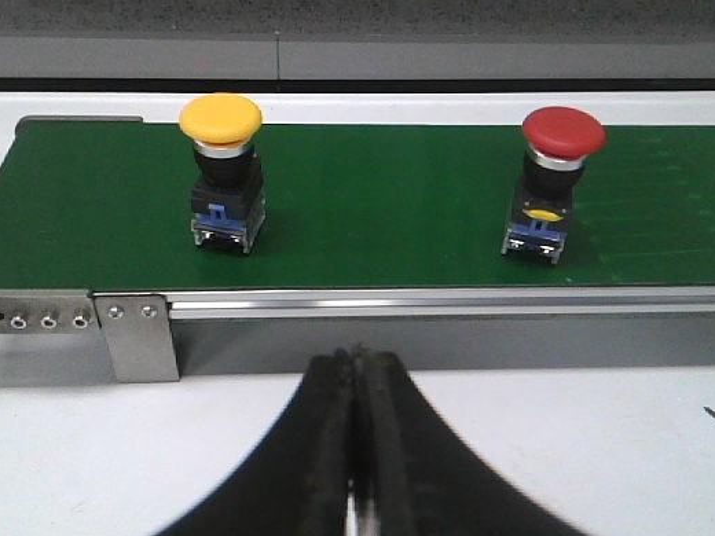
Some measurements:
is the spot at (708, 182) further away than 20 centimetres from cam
Yes.
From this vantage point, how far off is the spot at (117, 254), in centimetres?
34.8 centimetres.
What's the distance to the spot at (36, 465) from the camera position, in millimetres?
337 millimetres.
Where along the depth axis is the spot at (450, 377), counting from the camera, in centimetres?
39.0 centimetres.
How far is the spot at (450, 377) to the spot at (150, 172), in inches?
8.4 inches.
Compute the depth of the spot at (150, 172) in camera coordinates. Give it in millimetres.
399 millimetres.
